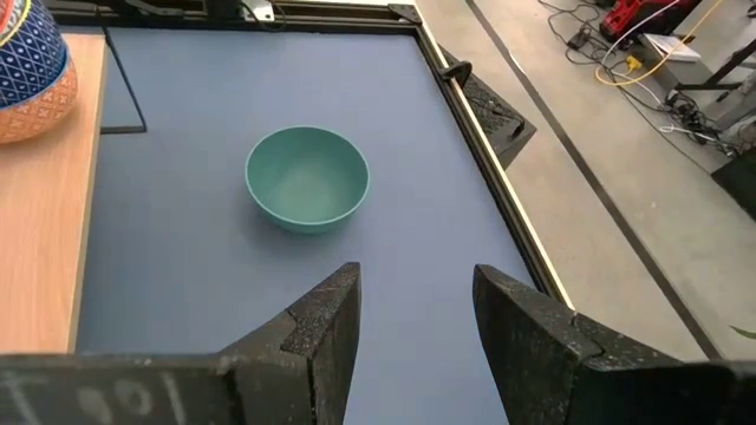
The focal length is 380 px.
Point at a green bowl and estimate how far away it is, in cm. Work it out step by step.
Location: (307, 177)
Edge pixels: (267, 137), (347, 216)
Apparent size = √((347 − 267)² + (216 − 137)²) = 112 px
Actual size ≈ 14.3 cm
Depth = focal length × actual size / apparent size = 380 × 14.3 / 112 = 48.5 cm
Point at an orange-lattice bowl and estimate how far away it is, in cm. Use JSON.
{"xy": [47, 109], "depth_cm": 29.6}
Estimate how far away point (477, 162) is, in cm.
63.8
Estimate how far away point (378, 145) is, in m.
0.607
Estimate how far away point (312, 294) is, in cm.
8.3
